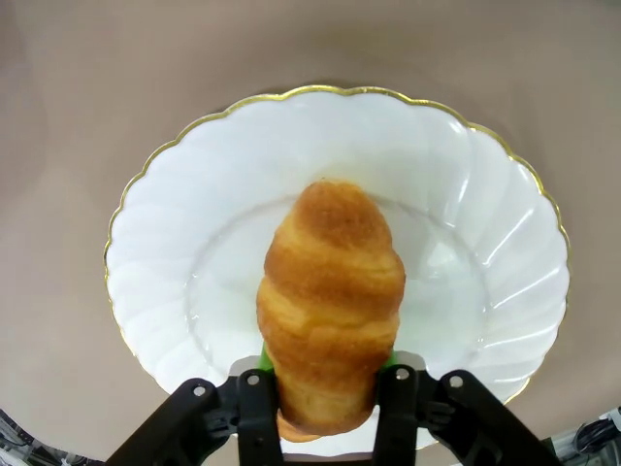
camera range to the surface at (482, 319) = 5.6 inches
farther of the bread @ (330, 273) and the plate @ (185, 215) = the plate
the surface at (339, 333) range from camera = 4.0 inches
